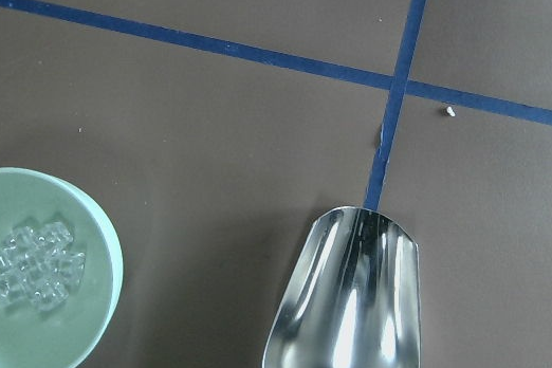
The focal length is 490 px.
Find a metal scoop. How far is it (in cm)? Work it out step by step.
Position in the image: (344, 337)
Opposite edges: (281, 301), (418, 301)
Span in the image = 418 - 281 = 137 px
Physical span ≈ 9.2 cm
Depth = focal length · physical span / span in the image = 490 · 9.2 / 137 = 32.9 cm
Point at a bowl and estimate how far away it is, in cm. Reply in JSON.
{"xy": [21, 347], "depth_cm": 33.0}
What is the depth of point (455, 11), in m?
0.34
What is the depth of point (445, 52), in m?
0.34
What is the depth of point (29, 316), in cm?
34.0
